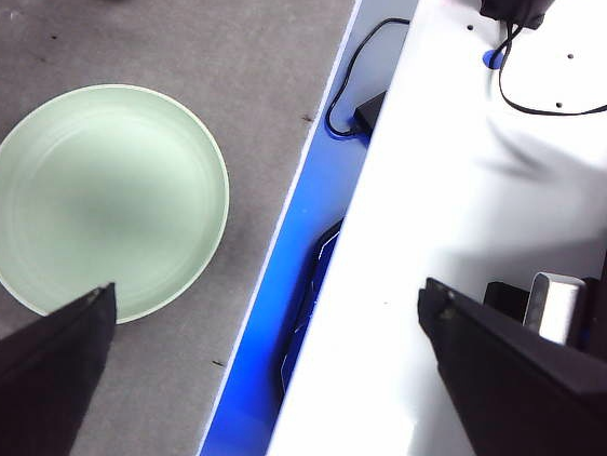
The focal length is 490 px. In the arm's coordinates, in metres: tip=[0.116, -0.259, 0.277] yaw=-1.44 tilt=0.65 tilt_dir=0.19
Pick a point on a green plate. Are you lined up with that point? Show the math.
Green plate: at (104, 190)
Where the gripper would land if lowered vertically: (285, 329)
Error right in the picture ≈ -0.154 m
Error up in the picture ≈ 0.117 m
Picture right, in the arm's axes = (cos(yaw), sin(yaw)) = (cos(-1.44), sin(-1.44)) = (0.130, -0.991)
Picture up, in the arm's axes = (-sin(yaw), cos(yaw)) = (0.991, 0.130)
Move = error right × picture right + error up × picture up = -0.154 × (0.130, -0.991) + 0.117 × (0.991, 0.130) = (0.096, 0.168) m
Goal = tip + move = (0.116, -0.259) + (0.096, 0.168) = (0.212, -0.091) m
Distance to move = √(0.096² + 0.168²) = 0.193 m
Lined up (within 0.02 m)? 0.193 ≥ 0.02, so no
